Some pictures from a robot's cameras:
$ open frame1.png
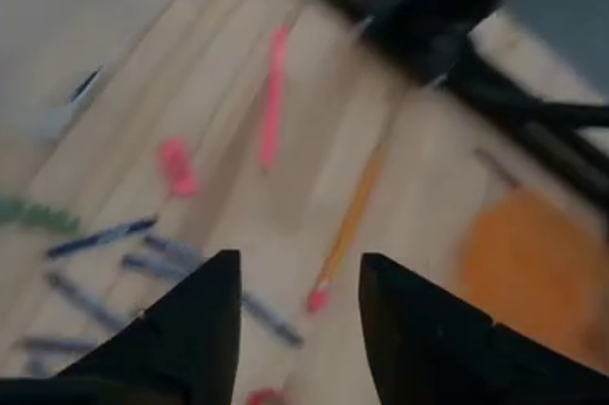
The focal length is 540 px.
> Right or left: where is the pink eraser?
left
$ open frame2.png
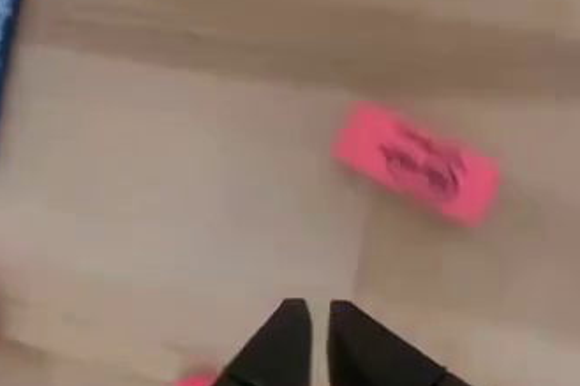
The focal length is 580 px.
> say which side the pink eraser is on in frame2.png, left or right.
right
